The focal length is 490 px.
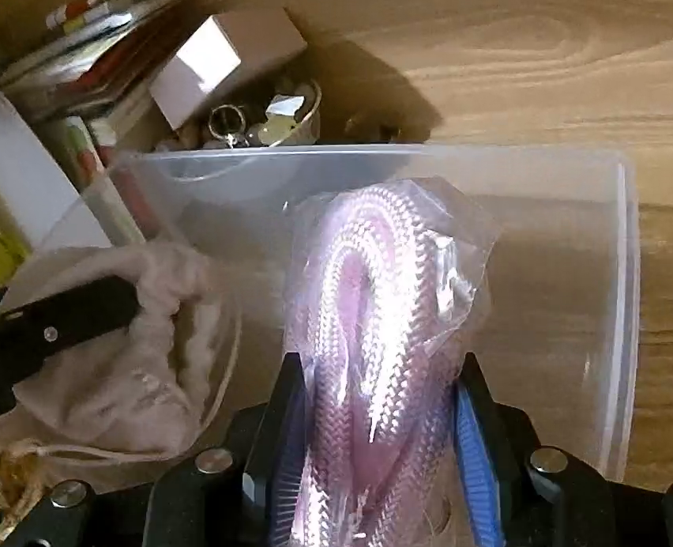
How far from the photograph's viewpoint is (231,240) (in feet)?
0.919

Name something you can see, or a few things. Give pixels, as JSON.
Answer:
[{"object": "clear plastic bin", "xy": [625, 230]}, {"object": "clear plastic bag", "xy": [376, 325]}]

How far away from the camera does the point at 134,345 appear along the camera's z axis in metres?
0.173

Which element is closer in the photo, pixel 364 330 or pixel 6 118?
pixel 364 330

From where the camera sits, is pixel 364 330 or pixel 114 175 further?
pixel 114 175

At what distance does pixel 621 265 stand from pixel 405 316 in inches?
2.41

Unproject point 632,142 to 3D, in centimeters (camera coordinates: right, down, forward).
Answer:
(17.5, -7.7, 24.4)

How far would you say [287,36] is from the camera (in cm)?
27.2

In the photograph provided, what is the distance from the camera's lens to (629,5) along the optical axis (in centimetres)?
20.3

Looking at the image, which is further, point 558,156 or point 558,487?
point 558,156

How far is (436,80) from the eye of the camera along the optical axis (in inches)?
11.18

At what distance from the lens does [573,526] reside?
6.0cm

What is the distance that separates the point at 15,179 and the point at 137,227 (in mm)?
123

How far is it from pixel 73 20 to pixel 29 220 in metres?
0.155

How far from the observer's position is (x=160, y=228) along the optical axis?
286 millimetres

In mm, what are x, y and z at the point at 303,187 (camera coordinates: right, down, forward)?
(-15, -38, 218)

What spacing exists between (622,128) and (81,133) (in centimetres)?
33.2

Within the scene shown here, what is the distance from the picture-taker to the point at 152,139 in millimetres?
283
